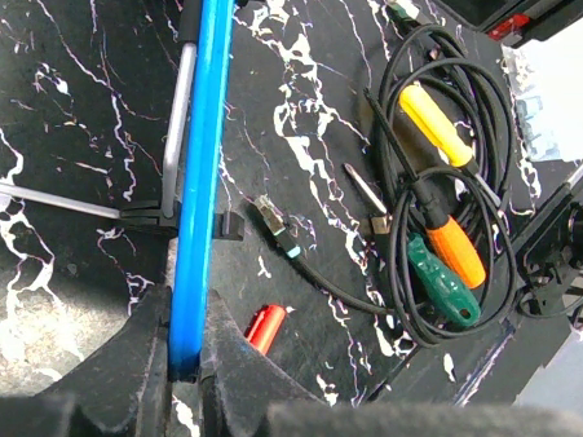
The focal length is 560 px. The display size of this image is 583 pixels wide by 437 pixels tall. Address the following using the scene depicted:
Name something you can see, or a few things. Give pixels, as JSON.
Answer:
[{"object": "wire stand", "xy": [43, 199]}]

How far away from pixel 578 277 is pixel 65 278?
1.798ft

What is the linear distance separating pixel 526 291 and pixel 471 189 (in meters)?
0.14

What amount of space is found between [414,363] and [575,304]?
245mm

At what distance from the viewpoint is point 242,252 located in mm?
347

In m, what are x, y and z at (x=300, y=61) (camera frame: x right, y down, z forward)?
(0.005, -0.106, 0.387)

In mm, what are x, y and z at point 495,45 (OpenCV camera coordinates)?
(184, -159, 555)

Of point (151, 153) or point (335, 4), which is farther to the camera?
point (335, 4)

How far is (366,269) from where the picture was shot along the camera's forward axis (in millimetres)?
421

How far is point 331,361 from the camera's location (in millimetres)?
394

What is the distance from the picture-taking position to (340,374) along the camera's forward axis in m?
0.40

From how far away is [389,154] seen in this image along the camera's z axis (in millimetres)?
427

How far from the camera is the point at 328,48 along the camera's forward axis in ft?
1.33

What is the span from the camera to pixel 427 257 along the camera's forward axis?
434mm

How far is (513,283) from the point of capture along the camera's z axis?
1.690 ft

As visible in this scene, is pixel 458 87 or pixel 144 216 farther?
pixel 458 87

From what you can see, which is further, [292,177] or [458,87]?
[458,87]

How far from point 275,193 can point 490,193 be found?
0.720 ft
